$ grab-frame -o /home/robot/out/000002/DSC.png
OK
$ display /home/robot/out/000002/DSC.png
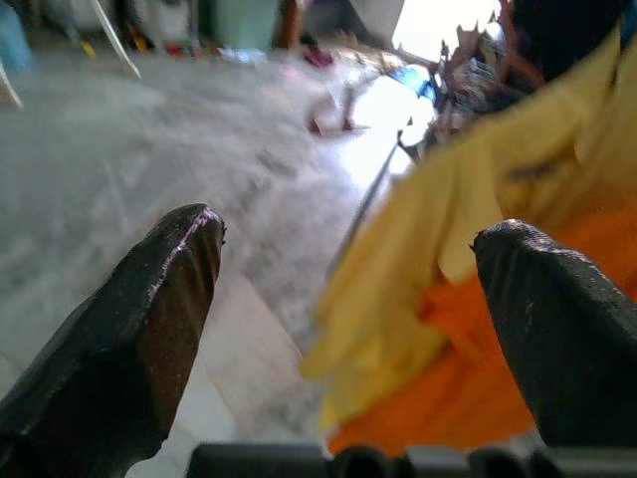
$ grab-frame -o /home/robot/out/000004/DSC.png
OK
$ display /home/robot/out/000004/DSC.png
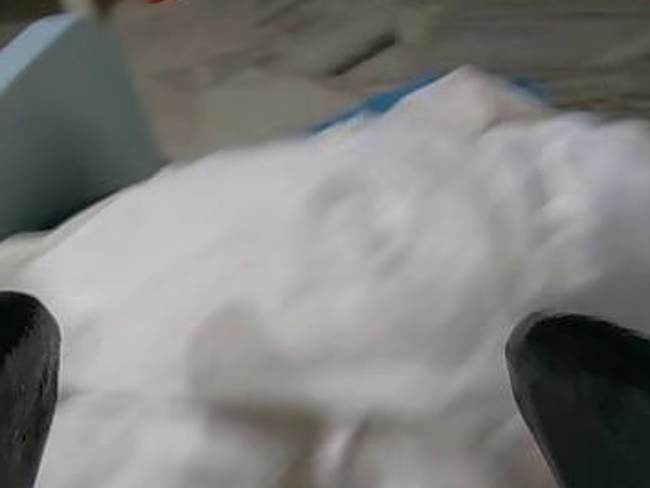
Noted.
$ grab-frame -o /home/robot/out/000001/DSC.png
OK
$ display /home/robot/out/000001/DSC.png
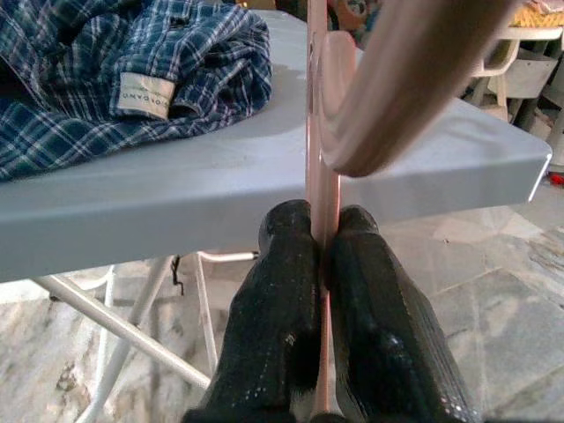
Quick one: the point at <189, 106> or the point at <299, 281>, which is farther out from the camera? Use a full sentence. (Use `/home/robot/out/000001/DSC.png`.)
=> Comparing the point at <299, 281> with the point at <189, 106>, the object at greater depth is the point at <189, 106>.
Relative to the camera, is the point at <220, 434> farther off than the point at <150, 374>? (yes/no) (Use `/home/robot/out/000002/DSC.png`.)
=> yes
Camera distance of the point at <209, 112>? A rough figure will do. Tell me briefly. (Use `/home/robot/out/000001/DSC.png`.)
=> The point at <209, 112> sits 25cm from the camera.
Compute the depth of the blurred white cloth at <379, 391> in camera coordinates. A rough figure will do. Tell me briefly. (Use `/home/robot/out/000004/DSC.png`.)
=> The blurred white cloth at <379, 391> sits 15cm from the camera.
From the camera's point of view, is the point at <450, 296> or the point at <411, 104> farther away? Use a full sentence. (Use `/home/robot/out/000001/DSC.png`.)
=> Between the point at <411, 104> and the point at <450, 296>, the object deeper in the scene is the point at <450, 296>.
